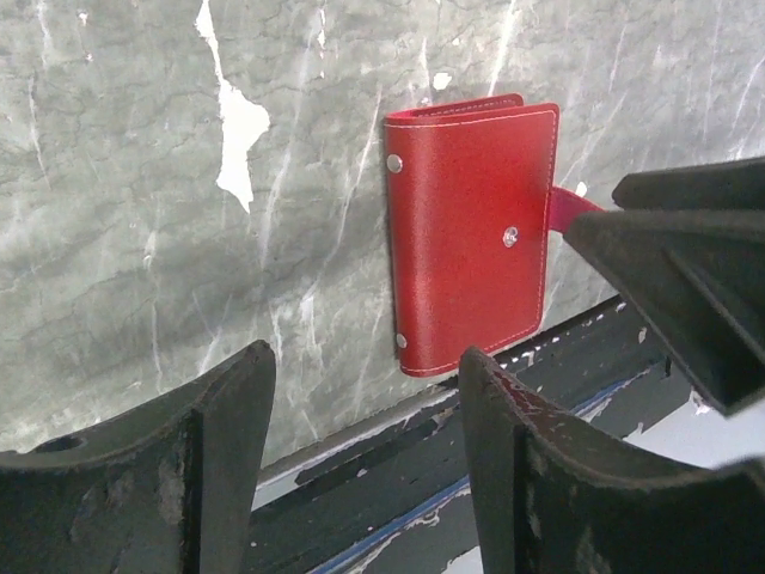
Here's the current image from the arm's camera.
Projected onto the approach axis, the distance from the fingertips to the dark-red card holder @ [471, 150] comes to 8.0 cm.
For the fingers to line up with the dark-red card holder @ [471, 150], the hand should shift 3.7 cm to the right.
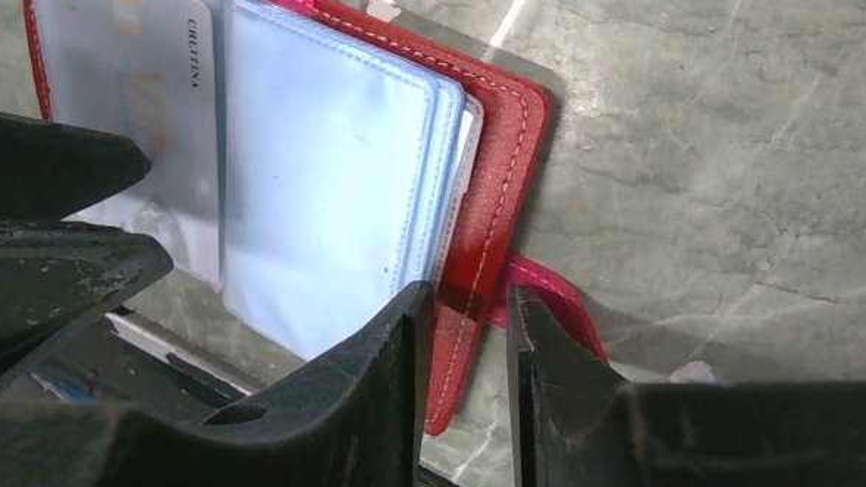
Projected onto the approach axis, the distance from the fingertips to the red card holder @ [480, 267] comes to 0.6 cm.
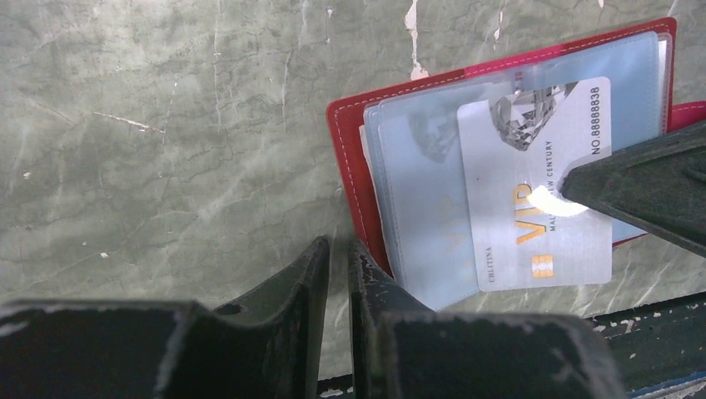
Projected onto the approach axis, the distance from the fingertips to the white VIP credit card @ [535, 132] comes to 2.6 cm.
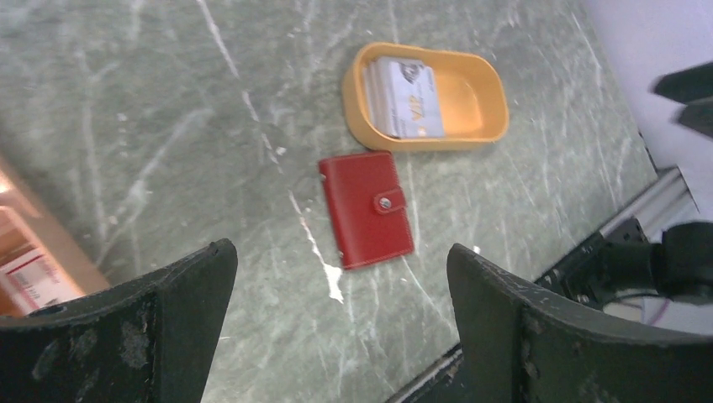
Projected onto the approach axis, the distance from the fingertips to the red card holder @ [360, 180] comes to 15.4 cm.
